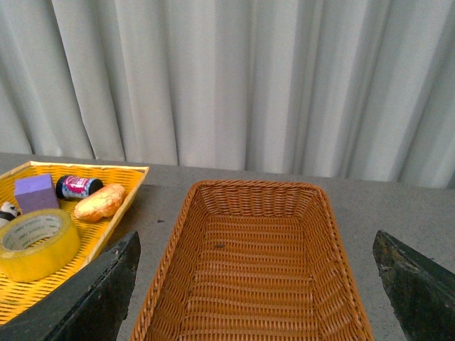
The arm brings its fingertips to the yellow tray at (18, 296) by translating the gripper 30.0 cm left, 27.3 cm down and 17.5 cm forward.
Taken left-right from the claw, the tape at (24, 263) is located 29.3 cm left.
Aligning the claw with the basket at (253, 268) in the gripper frame takes 2.9 cm right and 26.3 cm down.
The vertical component of the tape at (24, 263)'s offset from the gripper axis, in the wrist image, is 23.5 cm down.
Along the gripper's pointing direction, the basket at (253, 268) lies ahead of the fingertips by 21.9 cm.
